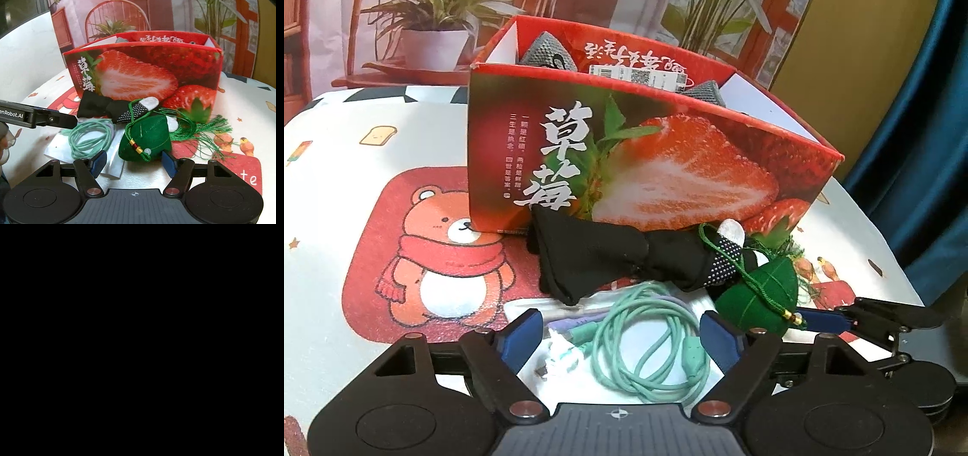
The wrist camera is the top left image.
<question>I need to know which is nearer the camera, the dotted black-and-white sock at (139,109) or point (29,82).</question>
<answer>the dotted black-and-white sock at (139,109)</answer>
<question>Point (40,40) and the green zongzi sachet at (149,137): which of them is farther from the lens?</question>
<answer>point (40,40)</answer>
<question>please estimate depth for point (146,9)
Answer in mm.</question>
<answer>about 511 mm</answer>
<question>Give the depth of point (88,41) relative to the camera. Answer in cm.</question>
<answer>about 76.0 cm</answer>
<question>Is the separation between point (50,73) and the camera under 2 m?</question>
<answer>yes</answer>
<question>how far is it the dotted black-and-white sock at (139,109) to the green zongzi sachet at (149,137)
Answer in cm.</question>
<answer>about 7.3 cm</answer>
